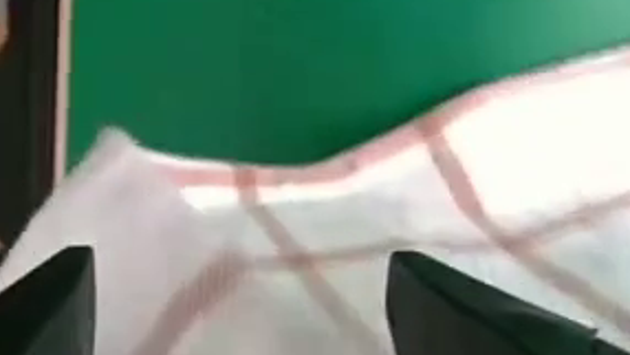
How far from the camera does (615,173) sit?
0.809 ft

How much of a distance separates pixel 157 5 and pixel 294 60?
51 mm

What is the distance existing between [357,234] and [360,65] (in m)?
0.060

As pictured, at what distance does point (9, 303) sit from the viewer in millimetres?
80

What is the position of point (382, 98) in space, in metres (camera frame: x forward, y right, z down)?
(0.247, 0.021, -0.026)

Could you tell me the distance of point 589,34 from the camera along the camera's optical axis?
0.751 feet

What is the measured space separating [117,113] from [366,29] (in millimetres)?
97

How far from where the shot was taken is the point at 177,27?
0.246 metres

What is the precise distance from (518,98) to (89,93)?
0.489 feet

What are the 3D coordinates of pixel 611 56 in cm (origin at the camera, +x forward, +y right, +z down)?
(23.1, 8.5, -3.6)

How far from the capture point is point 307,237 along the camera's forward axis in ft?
0.687

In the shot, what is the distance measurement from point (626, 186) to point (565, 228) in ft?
0.087

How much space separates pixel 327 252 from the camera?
20.7 centimetres

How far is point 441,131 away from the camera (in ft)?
0.787

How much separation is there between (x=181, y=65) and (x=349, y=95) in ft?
0.195

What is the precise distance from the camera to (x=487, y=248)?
228 millimetres

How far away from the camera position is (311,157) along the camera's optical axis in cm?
26.1

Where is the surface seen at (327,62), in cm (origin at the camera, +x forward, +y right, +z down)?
(24.4, 0.3, -3.8)
